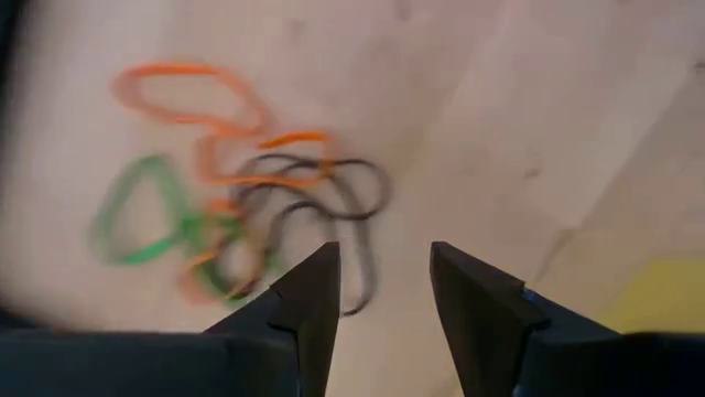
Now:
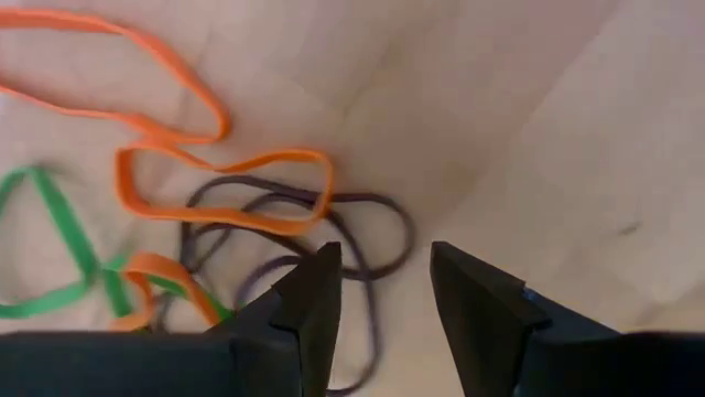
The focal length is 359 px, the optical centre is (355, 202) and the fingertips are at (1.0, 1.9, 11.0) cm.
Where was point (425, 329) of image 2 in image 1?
[409, 263]
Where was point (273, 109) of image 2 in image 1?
[293, 109]
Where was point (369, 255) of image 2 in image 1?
[359, 202]
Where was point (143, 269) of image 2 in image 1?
[217, 214]
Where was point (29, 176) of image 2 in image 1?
[150, 163]
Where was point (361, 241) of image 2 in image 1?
[353, 192]
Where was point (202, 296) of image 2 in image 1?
[252, 232]
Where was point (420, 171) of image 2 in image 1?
[385, 142]
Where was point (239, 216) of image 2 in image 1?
[275, 177]
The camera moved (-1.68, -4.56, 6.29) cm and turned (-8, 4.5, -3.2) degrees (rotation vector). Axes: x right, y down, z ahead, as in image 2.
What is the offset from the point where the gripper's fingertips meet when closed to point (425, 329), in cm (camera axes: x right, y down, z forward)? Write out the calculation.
Match in image 1: (409, 263)
Lens distortion: small
Without the rotation = (409, 263) rotated by (8, -4.5, 3.2) degrees = (378, 214)
Disparity in y = 214 - 329 = -115 px
Pixels from centre = 214 - 202 = 12 px
Depth = (focal length * move down - pixels from centre * move ahead) / disparity = (359 * (-4.56) - 12 * 6.29) / (-115) = (-1637.04 - 75.48) / (-115) = -1712.52 / (-115) = 14.9 cm
Right of the camera = (x - centre x) * depth / focal length = (425 - 355) * 14.9 / 359 = 2.9 cm
Down from the camera = (y - centre y) * depth / focal length = (329 - 202) * 14.9 / 359 = 5.3 cm
From the fingertips = (right, down, depth) - fingertips = (2.9, 5.3, 14.9) - (1.0, 1.9, 11.0) = (1.9, 3.4, 3.9) cm
If I closed now, would that point be between the fingertips? no
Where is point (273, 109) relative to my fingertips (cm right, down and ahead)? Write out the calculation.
Match in image 1: (293, 109)
Lens distortion: small
Without the rotation = (293, 109) rotated by (8, -4.5, 3.2) degrees = (267, 47)
Disparity in y = 47 - 109 = -62 px
Pixels from centre = 47 - 202 = -155 px
Depth = (focal length * move down - pixels from centre * move ahead) / disparity = (359 * (-4.56) - (-155) * 6.29) / (-62) = (-1637.04 - (-974.95)) / (-62) = -662.09 / (-62) = 10.7 cm
Right of the camera = (x - centre x) * depth / focal length = (273 - 355) * 10.7 / 359 = -2.4 cm
Down from the camera = (y - centre y) * depth / focal length = (109 - 202) * 10.7 / 359 = -2.8 cm
From the fingertips = (right, down, depth) - fingertips = (-2.4, -2.8, 10.7) - (1.0, 1.9, 11.0) = (-3.4, -4.7, -0.3) cm
If I closed now, would that point be between the fingertips? no
